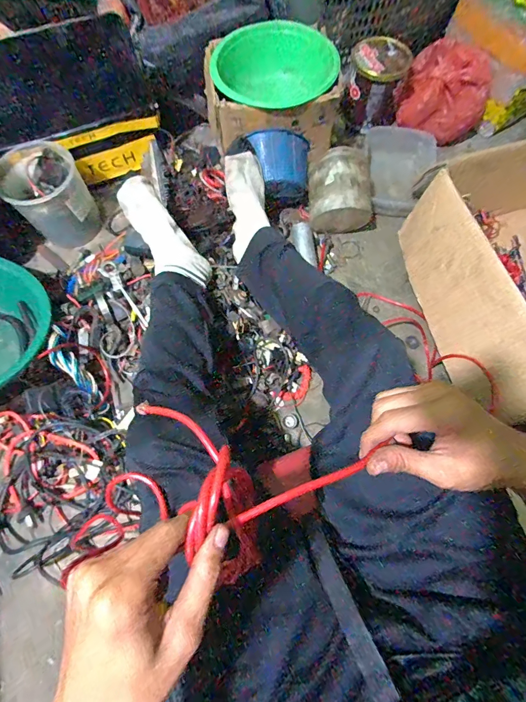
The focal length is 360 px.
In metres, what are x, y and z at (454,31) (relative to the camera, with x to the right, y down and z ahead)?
(0.484, -0.808, 0.906)

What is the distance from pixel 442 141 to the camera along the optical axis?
3.003 feet

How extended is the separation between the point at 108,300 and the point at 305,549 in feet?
1.96

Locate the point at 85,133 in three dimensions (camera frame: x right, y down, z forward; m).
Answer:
(-0.410, -0.502, 0.827)

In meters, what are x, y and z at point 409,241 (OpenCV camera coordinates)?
(0.307, -0.228, 0.748)

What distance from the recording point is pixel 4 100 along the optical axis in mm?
734

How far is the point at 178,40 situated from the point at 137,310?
2.149 feet

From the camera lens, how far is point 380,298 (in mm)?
819

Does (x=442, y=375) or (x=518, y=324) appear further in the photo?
(x=442, y=375)

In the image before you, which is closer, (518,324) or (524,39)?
(518,324)

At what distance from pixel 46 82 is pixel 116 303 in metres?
0.49

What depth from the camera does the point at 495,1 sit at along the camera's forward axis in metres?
0.81

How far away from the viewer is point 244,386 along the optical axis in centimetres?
69.8

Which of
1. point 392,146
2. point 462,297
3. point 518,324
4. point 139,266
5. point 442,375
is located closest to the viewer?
point 518,324

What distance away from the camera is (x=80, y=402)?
696 millimetres

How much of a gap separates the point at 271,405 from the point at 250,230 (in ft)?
1.21

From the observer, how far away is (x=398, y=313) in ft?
2.61

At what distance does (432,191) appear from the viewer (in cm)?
69.7

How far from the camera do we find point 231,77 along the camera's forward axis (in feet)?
2.60

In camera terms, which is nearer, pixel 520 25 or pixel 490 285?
pixel 490 285

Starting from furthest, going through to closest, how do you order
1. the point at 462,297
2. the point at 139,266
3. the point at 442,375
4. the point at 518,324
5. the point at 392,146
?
the point at 392,146, the point at 139,266, the point at 442,375, the point at 462,297, the point at 518,324

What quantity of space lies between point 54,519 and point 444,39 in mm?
1450

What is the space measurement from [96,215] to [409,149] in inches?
32.26
